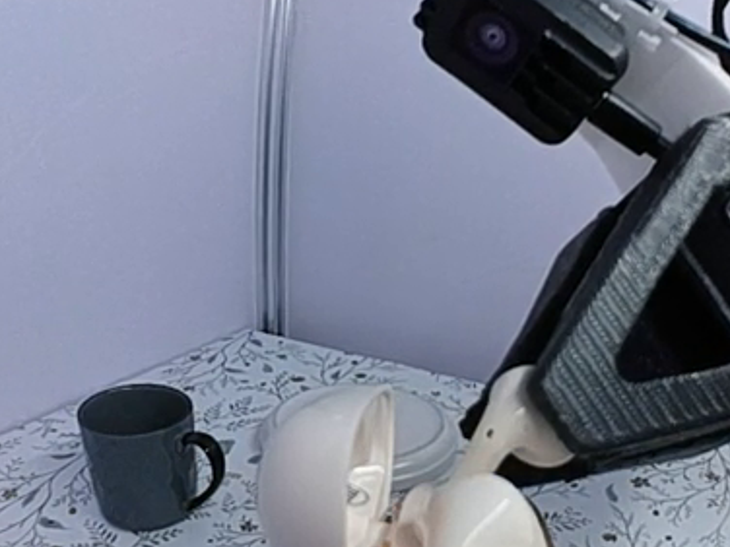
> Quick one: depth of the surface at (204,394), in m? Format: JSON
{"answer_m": 0.710}
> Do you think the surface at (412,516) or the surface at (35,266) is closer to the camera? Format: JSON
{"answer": "surface at (412,516)"}
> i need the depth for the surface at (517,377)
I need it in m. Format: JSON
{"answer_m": 0.104}
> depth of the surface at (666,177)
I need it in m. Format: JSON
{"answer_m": 0.119}
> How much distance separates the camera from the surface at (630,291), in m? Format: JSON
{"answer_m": 0.108}
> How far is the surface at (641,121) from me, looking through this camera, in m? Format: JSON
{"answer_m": 0.162}
